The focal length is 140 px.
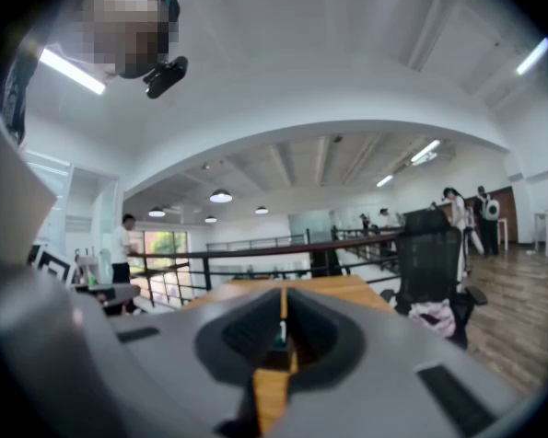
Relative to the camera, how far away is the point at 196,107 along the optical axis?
158.8 centimetres

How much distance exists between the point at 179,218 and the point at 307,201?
6200 mm

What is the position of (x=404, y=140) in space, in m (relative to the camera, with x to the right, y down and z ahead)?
(3.636, -2.262, 2.625)

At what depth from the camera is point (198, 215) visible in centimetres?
661.9

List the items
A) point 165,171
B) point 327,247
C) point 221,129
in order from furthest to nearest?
point 165,171 > point 221,129 > point 327,247

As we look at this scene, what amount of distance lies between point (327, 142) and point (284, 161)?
1732 millimetres

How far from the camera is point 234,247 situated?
22.340 feet

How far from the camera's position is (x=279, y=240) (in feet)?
21.151

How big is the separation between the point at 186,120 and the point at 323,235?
20.291ft

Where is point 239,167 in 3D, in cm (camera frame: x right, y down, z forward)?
(-120.2, -178.3, 465.2)

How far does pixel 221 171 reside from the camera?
4.719 metres

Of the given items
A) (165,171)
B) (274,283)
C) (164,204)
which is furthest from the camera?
(164,204)

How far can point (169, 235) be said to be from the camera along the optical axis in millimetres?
6042

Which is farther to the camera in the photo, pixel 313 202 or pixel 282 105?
pixel 313 202

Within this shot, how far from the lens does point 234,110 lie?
142.8 cm

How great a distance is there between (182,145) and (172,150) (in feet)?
0.706

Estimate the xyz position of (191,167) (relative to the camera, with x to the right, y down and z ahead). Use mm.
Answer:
(-1158, -719, 1729)

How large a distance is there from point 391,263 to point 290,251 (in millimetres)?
2570

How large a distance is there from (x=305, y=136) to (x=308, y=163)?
12.264ft

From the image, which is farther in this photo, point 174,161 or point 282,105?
point 174,161

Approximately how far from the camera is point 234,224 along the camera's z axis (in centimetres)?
695.9

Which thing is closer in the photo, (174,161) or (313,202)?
(174,161)

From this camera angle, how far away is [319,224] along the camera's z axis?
622.5 cm
